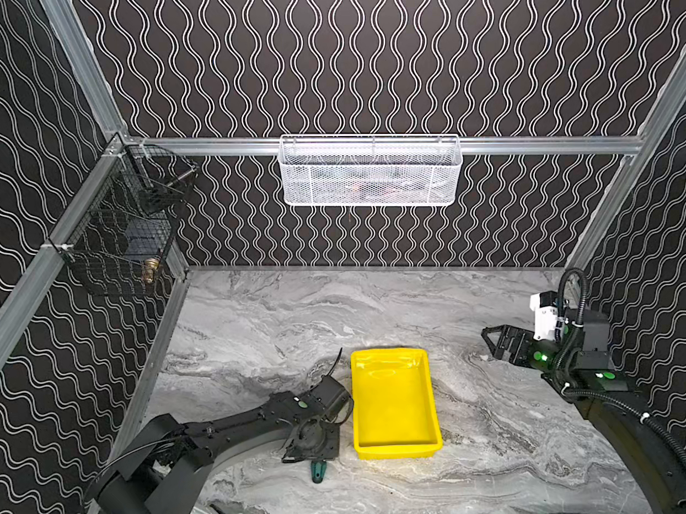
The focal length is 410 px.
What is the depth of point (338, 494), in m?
0.834
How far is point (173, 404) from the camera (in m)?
0.980
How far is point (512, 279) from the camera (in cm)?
120.7
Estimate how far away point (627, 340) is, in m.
1.024
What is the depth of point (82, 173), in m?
0.831
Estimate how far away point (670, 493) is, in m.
0.444
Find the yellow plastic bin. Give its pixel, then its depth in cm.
(394, 406), 93.5 cm
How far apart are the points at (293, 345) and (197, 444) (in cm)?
59.2
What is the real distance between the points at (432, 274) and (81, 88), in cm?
94.2
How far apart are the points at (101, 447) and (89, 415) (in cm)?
8.6
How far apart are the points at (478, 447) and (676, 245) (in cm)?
88.7
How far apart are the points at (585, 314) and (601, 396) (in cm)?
14.0
